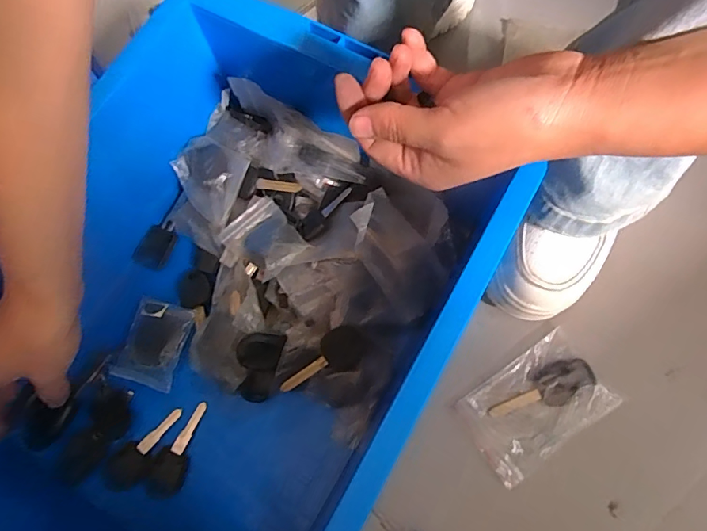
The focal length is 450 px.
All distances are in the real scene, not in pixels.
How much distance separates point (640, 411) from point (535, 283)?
0.150 metres

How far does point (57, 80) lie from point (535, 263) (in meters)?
0.332

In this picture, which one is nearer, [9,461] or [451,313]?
[451,313]

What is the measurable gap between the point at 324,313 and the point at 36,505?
270mm

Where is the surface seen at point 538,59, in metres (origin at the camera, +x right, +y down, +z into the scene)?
(0.087, -0.096, 0.209)

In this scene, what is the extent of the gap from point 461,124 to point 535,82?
35mm

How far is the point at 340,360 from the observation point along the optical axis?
36.3 centimetres

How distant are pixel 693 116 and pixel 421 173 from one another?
11.3 cm

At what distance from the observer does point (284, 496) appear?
37.4 cm

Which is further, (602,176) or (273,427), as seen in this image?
(273,427)

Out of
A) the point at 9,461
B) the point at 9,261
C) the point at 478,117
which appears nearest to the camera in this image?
the point at 478,117

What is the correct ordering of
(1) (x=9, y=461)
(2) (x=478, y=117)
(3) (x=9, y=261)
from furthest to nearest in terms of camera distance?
(1) (x=9, y=461)
(3) (x=9, y=261)
(2) (x=478, y=117)

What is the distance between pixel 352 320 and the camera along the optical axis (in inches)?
13.76

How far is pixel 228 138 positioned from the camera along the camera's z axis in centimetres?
42.0

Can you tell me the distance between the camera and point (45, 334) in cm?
27.1

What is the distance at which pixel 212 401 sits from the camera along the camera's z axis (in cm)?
38.9

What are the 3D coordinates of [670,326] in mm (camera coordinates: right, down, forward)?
(282, 55, 396)

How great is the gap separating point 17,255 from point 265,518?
0.273 meters

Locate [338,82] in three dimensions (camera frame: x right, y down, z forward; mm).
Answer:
(-8, -94, 231)

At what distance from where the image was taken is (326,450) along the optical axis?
1.227 feet

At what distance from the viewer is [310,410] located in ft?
1.239

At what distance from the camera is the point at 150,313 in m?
0.403

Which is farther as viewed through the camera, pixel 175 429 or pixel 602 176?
pixel 175 429
